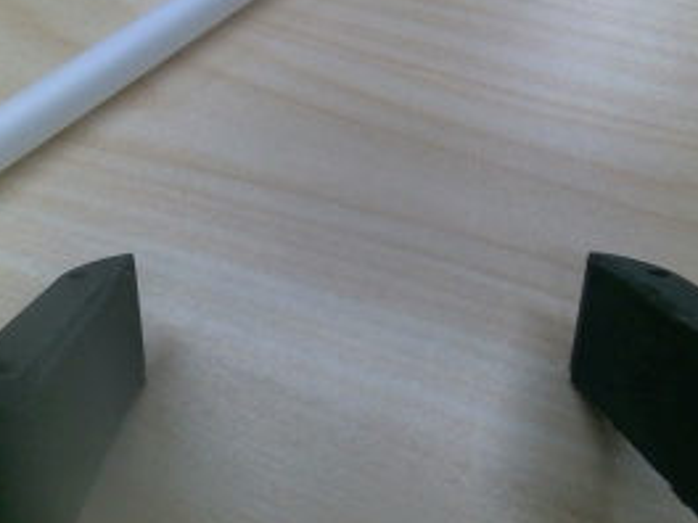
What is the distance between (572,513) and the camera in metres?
0.097

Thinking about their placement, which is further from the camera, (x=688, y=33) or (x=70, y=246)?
(x=688, y=33)

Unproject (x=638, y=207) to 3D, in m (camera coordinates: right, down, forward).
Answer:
(0.062, -0.012, 0.127)

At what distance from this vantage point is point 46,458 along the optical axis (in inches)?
2.36

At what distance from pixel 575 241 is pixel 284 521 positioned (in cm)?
7.9

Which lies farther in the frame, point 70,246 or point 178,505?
point 70,246

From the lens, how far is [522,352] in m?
0.110

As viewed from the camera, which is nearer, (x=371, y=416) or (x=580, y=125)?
(x=371, y=416)

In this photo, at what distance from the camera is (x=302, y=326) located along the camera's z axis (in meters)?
0.110

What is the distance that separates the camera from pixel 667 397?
74 mm

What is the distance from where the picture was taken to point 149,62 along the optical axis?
0.137 metres

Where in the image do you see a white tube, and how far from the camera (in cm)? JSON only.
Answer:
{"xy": [11, 128], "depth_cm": 12.0}

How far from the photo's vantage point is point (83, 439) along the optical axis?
0.069 metres

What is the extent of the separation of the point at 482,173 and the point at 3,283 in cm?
10.3

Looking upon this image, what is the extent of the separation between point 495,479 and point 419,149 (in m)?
0.071

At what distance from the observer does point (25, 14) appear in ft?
0.480

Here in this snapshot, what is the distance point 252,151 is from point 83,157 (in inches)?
1.51

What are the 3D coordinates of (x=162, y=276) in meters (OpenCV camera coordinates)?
(-0.037, 0.003, 0.113)
